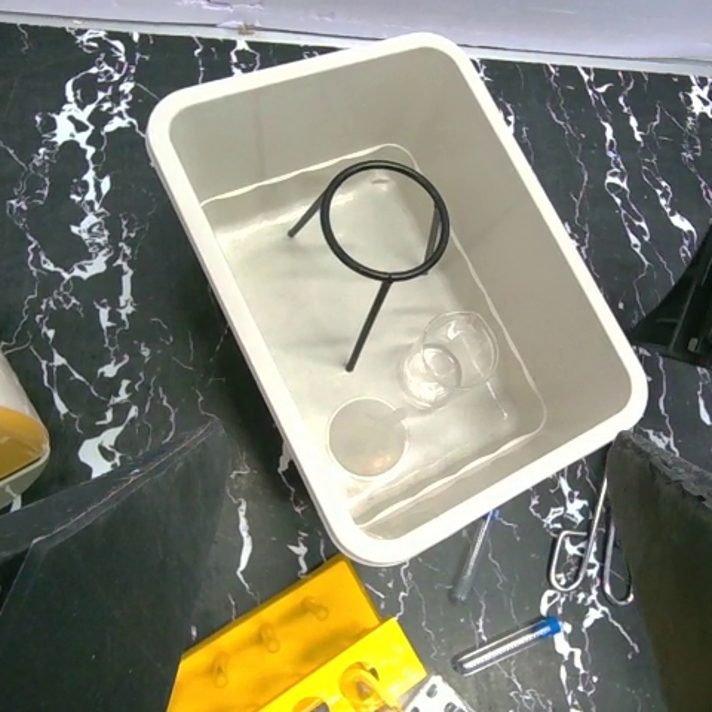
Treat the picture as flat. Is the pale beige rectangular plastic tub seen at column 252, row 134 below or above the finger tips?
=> above
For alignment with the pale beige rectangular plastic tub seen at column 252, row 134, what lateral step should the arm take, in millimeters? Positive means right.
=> -108
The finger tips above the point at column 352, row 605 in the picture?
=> yes
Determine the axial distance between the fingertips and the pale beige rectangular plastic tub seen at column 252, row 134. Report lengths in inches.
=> 11.7
